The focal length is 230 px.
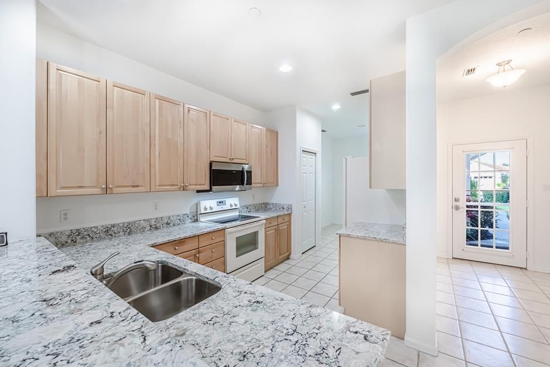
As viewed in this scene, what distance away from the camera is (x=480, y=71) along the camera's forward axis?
2.90 m

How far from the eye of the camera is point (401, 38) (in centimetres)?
214

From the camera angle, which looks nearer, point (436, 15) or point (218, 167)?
point (436, 15)

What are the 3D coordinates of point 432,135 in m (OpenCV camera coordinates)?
(1.24, -0.37, 1.77)

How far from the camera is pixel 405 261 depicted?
1981mm

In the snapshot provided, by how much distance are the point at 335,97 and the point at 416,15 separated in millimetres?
1838

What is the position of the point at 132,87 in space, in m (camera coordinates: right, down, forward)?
(-1.44, -0.97, 2.30)

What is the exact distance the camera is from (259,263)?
3.32m

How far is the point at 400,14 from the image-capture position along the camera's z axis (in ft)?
5.97

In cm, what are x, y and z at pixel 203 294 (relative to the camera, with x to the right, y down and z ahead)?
(-40, 62, 126)

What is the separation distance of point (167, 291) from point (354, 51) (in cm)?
267

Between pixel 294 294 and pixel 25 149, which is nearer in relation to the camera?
pixel 25 149

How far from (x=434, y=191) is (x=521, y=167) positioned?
10.3 feet

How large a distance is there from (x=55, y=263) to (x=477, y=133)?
5398 mm

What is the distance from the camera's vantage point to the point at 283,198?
13.9 feet

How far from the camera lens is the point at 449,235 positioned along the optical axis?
3.97 m

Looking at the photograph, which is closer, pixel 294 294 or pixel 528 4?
pixel 528 4

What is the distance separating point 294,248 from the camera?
13.5ft

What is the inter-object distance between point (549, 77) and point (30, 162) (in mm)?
5839

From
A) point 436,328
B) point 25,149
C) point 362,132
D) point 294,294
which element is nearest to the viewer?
point 25,149

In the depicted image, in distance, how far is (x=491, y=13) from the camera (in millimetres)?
1598

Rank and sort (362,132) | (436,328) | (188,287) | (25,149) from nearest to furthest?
(188,287) → (25,149) → (436,328) → (362,132)

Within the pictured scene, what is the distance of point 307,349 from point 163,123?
254cm
